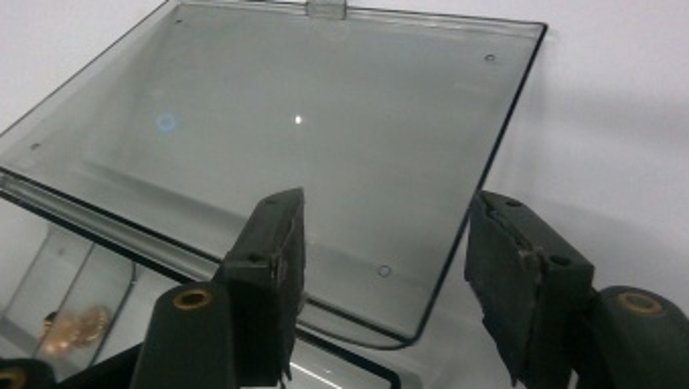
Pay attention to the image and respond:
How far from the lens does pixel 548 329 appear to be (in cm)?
7.0

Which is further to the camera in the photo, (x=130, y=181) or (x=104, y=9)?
(x=104, y=9)

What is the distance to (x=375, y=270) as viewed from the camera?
14.6cm

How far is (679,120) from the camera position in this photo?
0.437 feet

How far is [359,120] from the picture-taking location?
170 mm

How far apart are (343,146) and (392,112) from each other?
0.073 ft

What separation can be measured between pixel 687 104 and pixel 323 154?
11.9 centimetres

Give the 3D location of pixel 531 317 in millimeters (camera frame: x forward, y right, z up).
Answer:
(70, 30, -20)

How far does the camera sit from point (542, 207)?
137mm

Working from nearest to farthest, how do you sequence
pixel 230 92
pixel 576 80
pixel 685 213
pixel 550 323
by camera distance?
pixel 550 323 → pixel 685 213 → pixel 576 80 → pixel 230 92

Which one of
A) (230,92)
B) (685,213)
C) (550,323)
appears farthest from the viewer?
(230,92)

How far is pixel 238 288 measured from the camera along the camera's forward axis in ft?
0.237

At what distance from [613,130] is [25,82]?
11.75 inches

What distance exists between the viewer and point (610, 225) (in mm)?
129

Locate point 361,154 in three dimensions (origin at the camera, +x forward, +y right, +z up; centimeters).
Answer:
(16.4, 0.6, 1.5)

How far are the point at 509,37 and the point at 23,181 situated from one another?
7.15 inches

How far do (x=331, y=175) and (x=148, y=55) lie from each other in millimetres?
131

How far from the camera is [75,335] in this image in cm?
17.0

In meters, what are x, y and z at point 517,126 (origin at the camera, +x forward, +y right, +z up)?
(0.149, 0.058, 0.023)

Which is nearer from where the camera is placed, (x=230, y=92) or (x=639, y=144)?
(x=639, y=144)

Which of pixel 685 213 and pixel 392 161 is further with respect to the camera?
pixel 392 161

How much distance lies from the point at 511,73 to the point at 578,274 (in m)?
0.107

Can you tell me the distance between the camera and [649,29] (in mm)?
147
